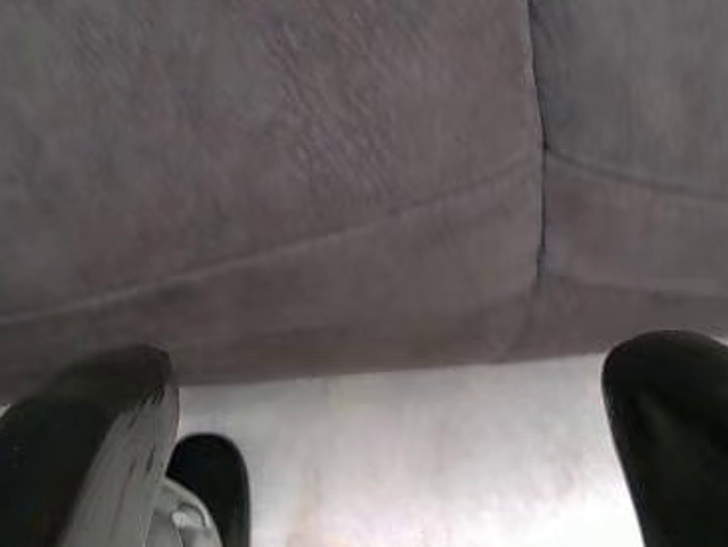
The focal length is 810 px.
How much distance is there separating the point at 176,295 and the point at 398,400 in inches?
14.70

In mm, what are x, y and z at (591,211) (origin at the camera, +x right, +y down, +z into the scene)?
(76, -21, 274)

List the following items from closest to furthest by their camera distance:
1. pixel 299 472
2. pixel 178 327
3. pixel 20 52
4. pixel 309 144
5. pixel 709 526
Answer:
pixel 709 526 < pixel 20 52 < pixel 309 144 < pixel 178 327 < pixel 299 472

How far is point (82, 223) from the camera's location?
0.793 ft

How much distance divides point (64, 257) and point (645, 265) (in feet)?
0.668

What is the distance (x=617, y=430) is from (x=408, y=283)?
0.192 meters

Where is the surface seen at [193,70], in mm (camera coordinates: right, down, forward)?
(-49, -58, 227)

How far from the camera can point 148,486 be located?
0.286 ft

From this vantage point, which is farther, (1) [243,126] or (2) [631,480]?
(1) [243,126]

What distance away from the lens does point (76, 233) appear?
244 millimetres

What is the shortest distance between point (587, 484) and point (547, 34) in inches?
18.19

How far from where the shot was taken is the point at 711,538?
77 millimetres

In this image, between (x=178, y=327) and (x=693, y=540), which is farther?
(x=178, y=327)

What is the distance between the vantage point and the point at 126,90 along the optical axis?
0.739 feet

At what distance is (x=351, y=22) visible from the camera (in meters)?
0.234

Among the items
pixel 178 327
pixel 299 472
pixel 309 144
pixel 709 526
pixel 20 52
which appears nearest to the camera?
pixel 709 526

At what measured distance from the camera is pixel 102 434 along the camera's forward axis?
0.236 ft

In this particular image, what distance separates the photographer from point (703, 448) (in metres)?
0.078

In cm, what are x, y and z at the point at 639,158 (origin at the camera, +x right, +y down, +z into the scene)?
(8.9, -3.8, 26.3)

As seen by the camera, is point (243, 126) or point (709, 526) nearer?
point (709, 526)

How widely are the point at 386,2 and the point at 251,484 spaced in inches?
18.05

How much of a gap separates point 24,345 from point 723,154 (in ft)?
0.820

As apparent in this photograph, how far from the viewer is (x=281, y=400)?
621mm
